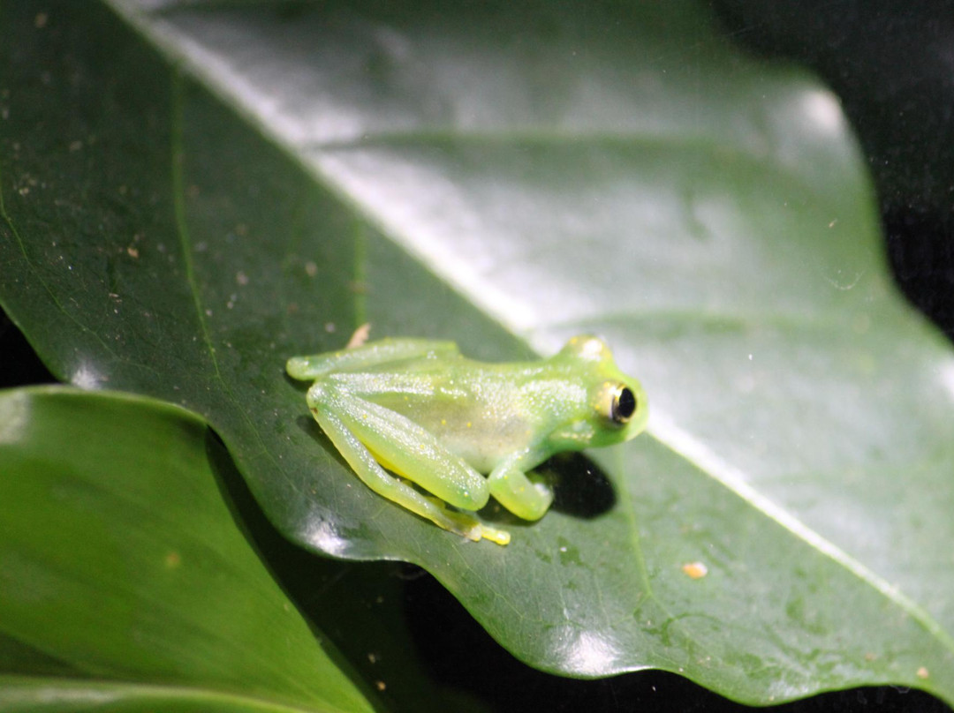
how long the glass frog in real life 1.0 in
